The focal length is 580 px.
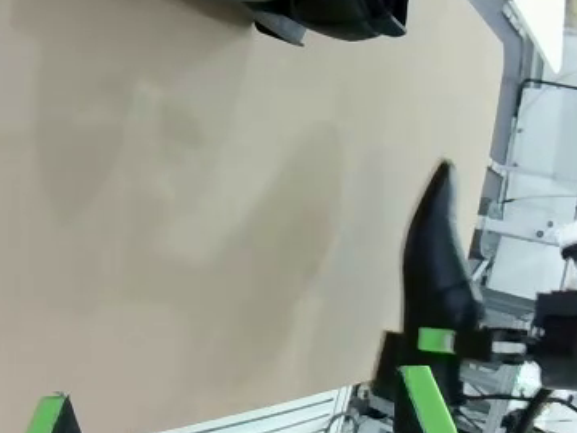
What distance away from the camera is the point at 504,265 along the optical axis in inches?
154.35

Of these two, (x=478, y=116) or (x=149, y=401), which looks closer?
(x=149, y=401)

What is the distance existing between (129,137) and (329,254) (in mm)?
313

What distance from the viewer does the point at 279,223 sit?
57.6 cm

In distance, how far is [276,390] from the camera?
63.2 cm

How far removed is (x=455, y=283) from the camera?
22.22 inches

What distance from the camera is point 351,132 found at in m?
0.649

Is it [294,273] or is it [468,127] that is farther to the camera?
[468,127]

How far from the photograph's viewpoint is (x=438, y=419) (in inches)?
4.64

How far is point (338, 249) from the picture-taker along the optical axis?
0.674 m

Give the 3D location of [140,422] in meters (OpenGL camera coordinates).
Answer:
(-0.127, -0.180, -0.474)

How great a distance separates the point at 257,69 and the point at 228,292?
20.5cm

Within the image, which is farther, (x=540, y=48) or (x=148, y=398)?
(x=540, y=48)

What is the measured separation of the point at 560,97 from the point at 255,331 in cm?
386.0

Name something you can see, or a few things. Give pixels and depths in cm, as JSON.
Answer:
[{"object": "hanging shoe", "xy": [435, 258], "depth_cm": 56.5}]

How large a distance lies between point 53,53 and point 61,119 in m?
0.045

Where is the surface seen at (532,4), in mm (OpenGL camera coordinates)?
(569, 485, -1202)

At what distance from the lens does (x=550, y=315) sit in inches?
19.30
